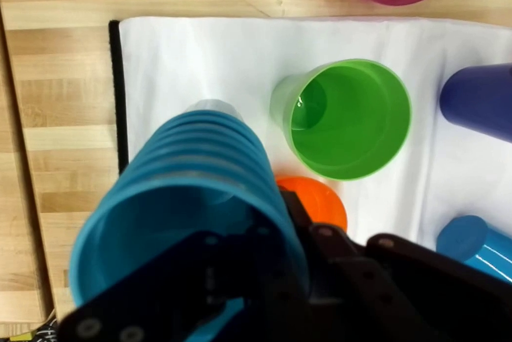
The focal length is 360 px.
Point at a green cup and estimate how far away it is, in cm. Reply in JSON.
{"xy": [350, 123], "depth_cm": 34.4}
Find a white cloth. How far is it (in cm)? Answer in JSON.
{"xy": [200, 54], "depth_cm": 39.2}
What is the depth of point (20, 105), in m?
0.410
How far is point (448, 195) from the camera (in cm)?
44.2
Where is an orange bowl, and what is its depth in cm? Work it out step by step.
Position in the image: (320, 202)
Opposite edges: (295, 176), (346, 230)
Span in pixels = sqrt((346 - 295)**2 + (230 - 176)**2) = 74 px
True span ~ 8.6 cm
Distance from the camera = focal length * true span / span in pixels = 360 * 8.6 / 74 = 41.8 cm
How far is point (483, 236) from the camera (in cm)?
39.3
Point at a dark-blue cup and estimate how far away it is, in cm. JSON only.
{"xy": [483, 104], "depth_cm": 33.9}
